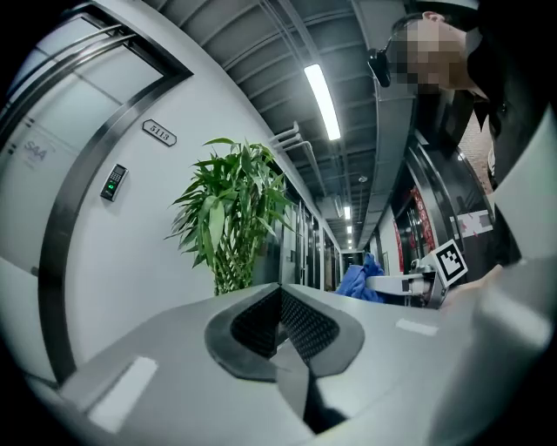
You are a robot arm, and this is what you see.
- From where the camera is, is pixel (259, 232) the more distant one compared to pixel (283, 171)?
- No
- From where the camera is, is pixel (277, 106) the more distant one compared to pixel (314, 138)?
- No
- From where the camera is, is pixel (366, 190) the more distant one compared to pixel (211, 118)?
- Yes
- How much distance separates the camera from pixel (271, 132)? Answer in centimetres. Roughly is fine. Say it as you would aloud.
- Two hundred five centimetres
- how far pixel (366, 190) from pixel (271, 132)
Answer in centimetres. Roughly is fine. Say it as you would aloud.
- Two hundred ninety-eight centimetres
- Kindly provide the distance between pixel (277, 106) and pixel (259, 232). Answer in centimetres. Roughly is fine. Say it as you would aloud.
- Two hundred eighteen centimetres
